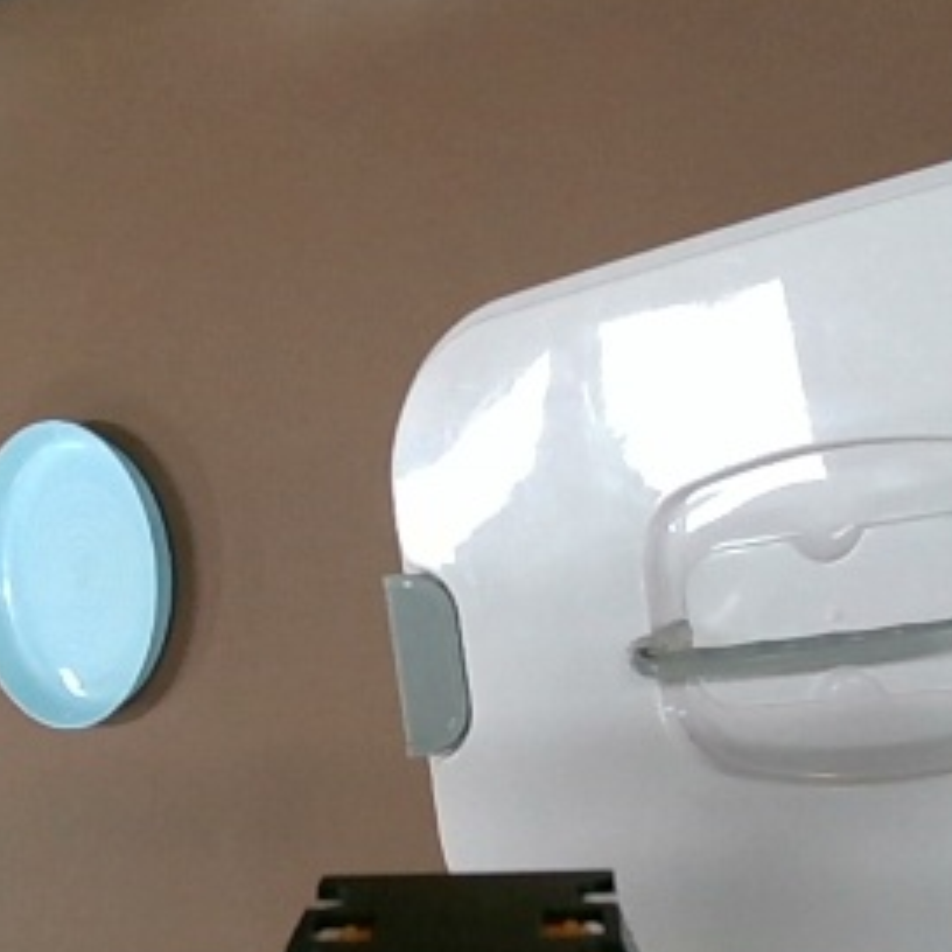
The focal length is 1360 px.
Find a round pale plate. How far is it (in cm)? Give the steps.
Location: (71, 582)
Endpoints: (68, 425), (68, 726)
Size in the image = 726 − 425 = 301 px
Physical size ≈ 18.1 cm
Depth = focal length × physical size ÷ size in the image = 1360 × 18.1 ÷ 301 = 81.8 cm
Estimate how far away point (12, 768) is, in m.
0.869
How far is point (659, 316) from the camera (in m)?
0.420
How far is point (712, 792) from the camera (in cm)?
41.9
